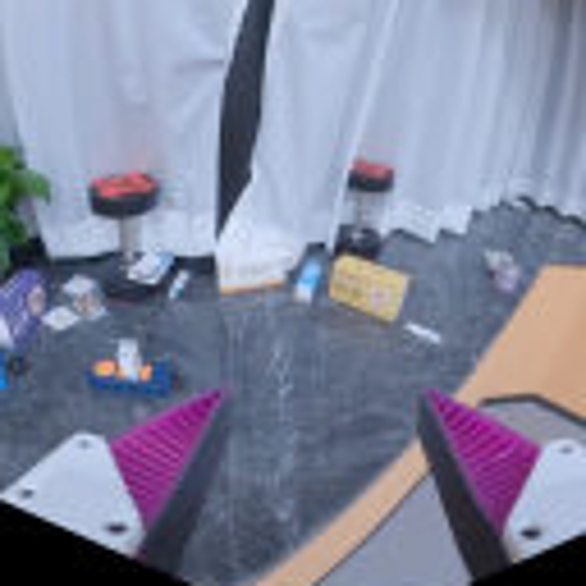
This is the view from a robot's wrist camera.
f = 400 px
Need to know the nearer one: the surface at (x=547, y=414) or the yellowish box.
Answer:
The yellowish box is closer to the camera.
